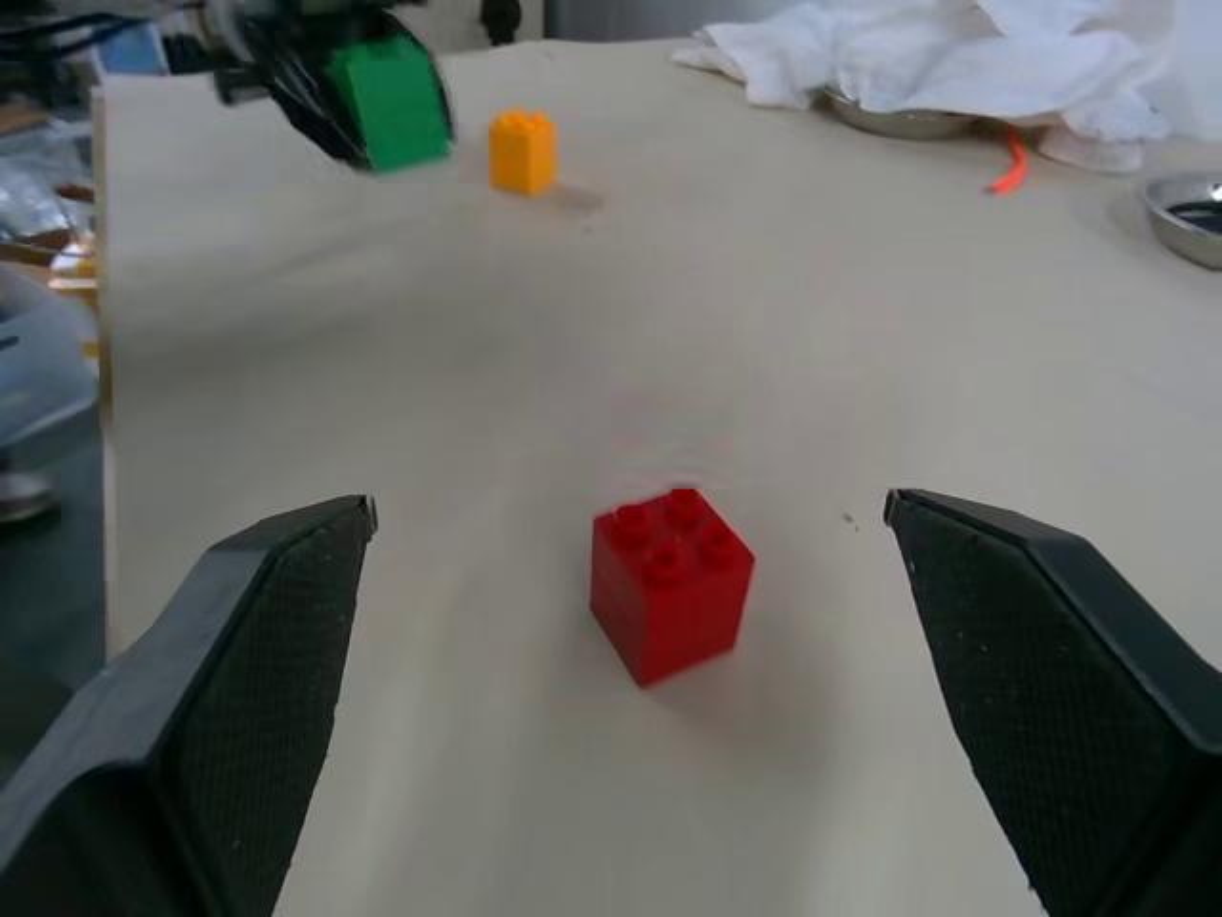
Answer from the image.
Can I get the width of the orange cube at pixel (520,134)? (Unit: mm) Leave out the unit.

40

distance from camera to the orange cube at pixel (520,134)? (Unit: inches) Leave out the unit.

17.4

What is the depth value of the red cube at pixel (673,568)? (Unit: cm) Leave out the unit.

17.1

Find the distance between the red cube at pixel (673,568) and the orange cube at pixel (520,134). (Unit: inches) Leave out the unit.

13.7

